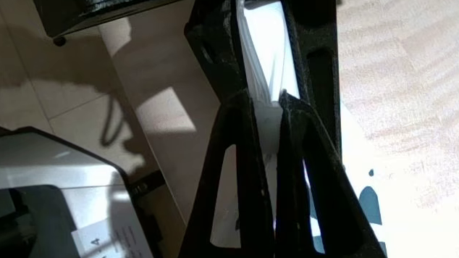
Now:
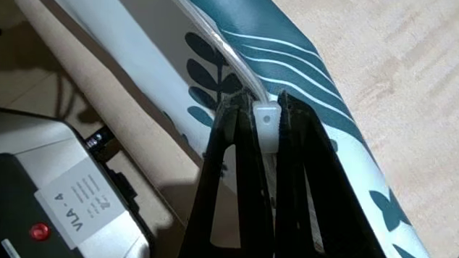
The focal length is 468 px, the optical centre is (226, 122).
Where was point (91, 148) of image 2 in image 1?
[136, 197]
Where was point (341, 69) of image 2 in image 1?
out of view
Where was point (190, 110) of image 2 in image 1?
out of view
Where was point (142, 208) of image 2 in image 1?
[162, 249]
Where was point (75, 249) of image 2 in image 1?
out of view
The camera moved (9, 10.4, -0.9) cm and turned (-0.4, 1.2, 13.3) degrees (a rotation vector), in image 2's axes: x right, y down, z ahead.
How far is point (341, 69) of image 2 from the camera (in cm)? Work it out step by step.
In image 1: out of view, so can't triangulate
Depth by eye ≈ 23.0 cm
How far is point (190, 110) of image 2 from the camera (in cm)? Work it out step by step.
In image 1: out of view, so can't triangulate
Depth by eye ≈ 16.3 cm
